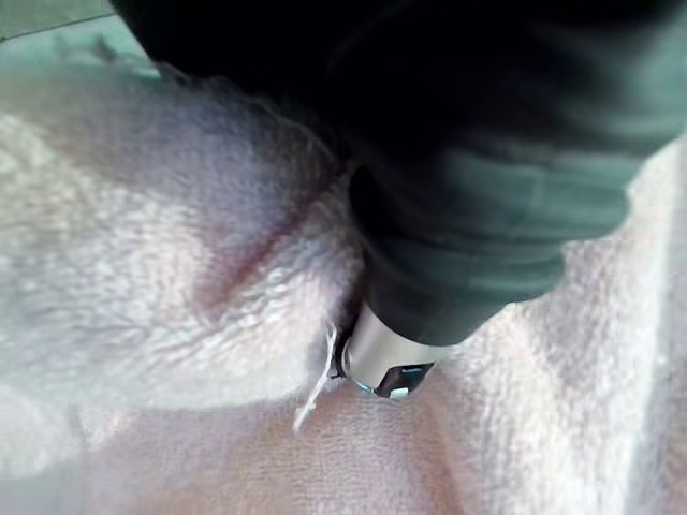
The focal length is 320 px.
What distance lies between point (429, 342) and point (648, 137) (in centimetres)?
5.7

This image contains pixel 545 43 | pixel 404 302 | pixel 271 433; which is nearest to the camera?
pixel 545 43

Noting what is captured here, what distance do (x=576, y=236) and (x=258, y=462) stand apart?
10.3 centimetres

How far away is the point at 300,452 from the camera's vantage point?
95mm

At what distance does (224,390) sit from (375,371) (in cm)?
4.5

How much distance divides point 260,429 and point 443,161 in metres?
0.09

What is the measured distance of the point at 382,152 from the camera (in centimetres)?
6.0

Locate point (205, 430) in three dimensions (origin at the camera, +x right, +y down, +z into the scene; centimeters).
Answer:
(-4.4, 4.9, 9.8)

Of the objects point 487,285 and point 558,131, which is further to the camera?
point 487,285

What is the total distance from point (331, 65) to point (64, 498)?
169 mm

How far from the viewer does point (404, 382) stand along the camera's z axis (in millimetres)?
85

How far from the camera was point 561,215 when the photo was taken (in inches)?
2.45

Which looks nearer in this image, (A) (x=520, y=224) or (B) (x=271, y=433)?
(A) (x=520, y=224)

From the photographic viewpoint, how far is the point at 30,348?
0.367ft

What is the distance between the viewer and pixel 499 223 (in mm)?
62

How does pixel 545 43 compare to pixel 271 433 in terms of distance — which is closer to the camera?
pixel 545 43

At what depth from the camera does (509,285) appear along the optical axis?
0.08m

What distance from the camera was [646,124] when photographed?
0.05 m

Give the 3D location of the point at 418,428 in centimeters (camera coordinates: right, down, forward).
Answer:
(1.9, 4.6, 9.3)

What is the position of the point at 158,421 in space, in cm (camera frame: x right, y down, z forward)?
(-5.9, 4.7, 10.0)

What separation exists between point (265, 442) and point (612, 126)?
11.1cm

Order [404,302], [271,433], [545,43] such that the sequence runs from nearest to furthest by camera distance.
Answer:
[545,43], [404,302], [271,433]

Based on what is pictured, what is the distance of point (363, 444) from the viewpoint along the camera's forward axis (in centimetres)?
9.4
